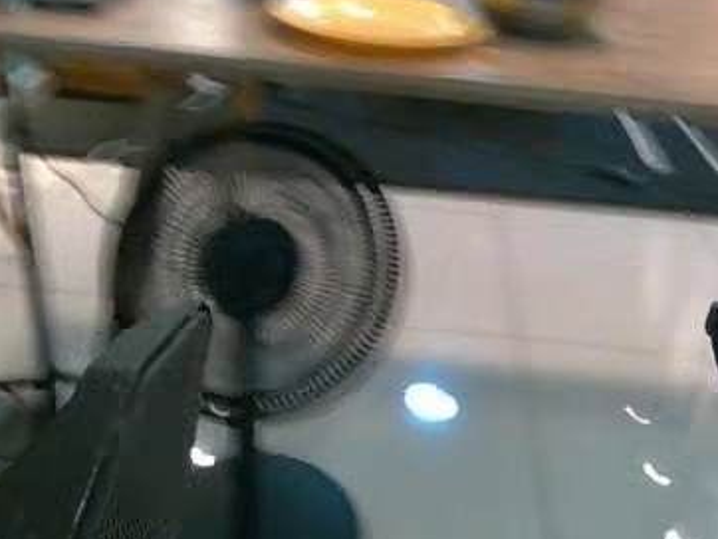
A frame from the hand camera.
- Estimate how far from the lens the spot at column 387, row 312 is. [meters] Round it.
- Estimated at 0.85 m.
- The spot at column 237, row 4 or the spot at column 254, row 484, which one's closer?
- The spot at column 237, row 4 is in front.
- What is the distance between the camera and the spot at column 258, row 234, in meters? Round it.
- Roughly 0.83 m.
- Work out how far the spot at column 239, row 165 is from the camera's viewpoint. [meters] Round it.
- The spot at column 239, row 165 sits about 0.82 m away.
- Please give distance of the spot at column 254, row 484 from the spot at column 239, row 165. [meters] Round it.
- It's about 0.42 m.
